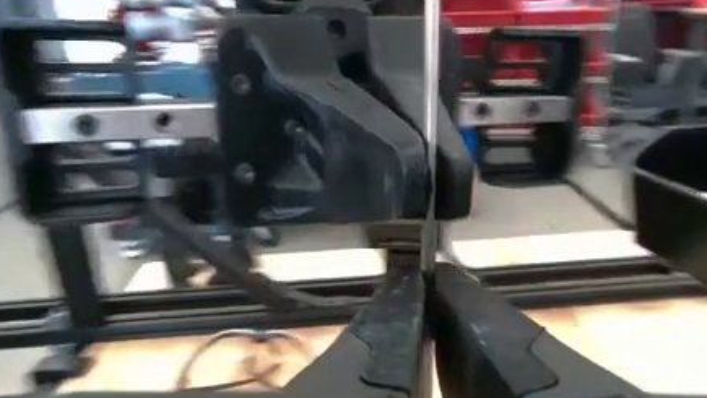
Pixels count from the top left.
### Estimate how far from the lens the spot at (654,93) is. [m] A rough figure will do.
3.45

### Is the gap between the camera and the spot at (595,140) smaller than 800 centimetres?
Yes.

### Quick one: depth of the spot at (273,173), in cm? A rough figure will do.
15

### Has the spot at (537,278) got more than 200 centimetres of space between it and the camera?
No.

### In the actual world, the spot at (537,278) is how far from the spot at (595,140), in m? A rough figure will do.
3.23

